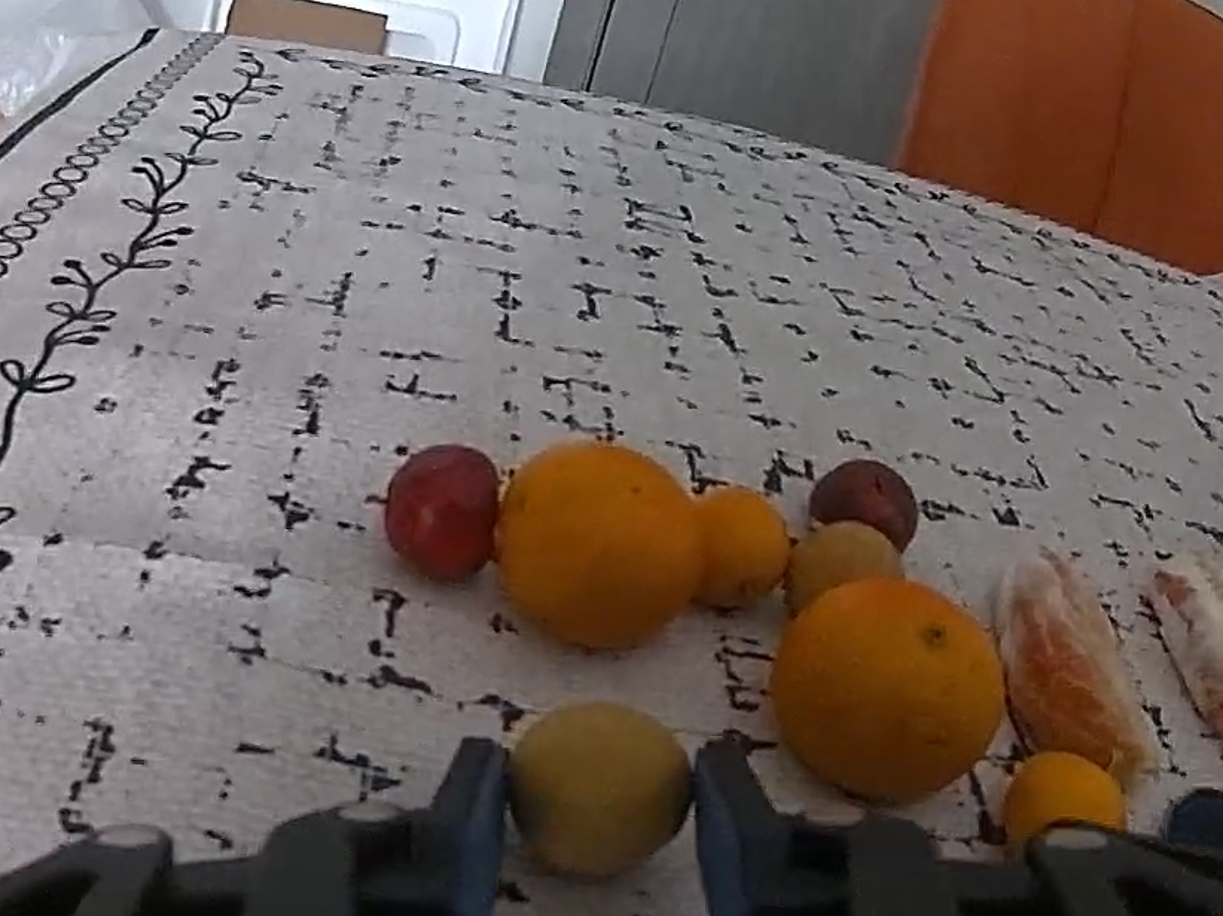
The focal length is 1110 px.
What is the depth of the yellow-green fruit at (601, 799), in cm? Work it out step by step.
Physical span ≈ 2.6 cm
Edges: (590, 700), (610, 878)
Span in the image = √((610 − 590)² + (878 − 700)²) = 179 px
Distance = focal length × physical span / span in the image = 1110 × 2.6 / 179 = 16.1 cm
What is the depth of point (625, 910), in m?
0.165
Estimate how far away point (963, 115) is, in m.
0.697
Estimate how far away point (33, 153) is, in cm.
31.4
